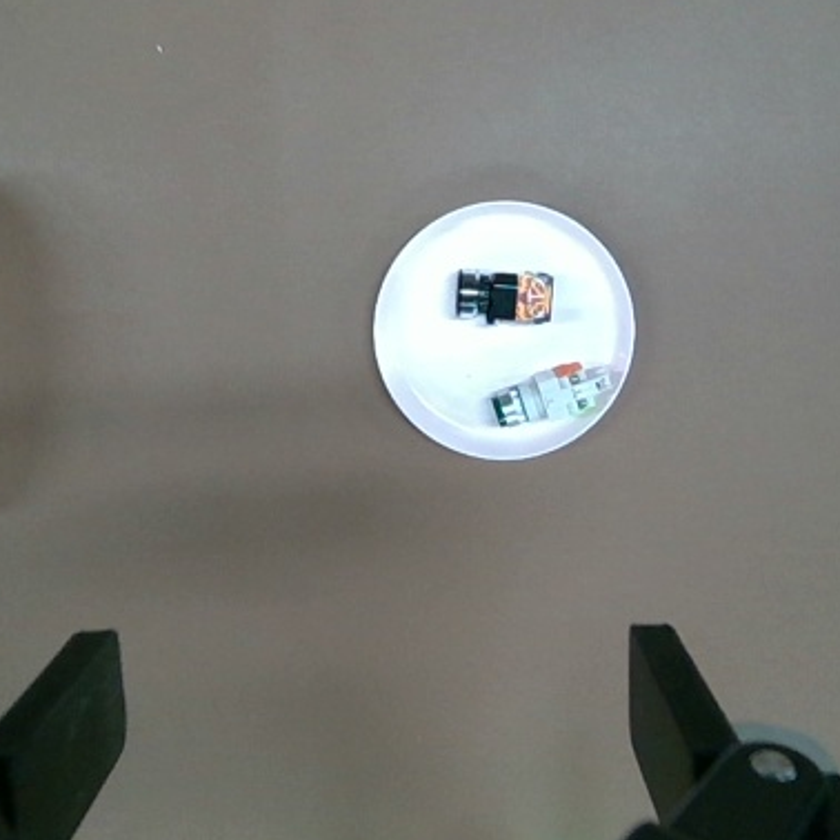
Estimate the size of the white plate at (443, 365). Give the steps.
True span: about 18.6 cm
Edge pixels: (374, 331), (634, 331)
Span in the image = 634 - 374 = 260 px
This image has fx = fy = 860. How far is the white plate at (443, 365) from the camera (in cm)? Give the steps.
Depth = focal length * true span / span in the image = 860 * 18.6 / 260 = 61.5 cm
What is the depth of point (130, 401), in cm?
64.5
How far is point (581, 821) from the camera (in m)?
0.664
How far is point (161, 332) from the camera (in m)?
0.639
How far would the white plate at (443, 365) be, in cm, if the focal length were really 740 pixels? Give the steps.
Depth = focal length * true span / span in the image = 740 * 18.6 / 260 = 52.9 cm
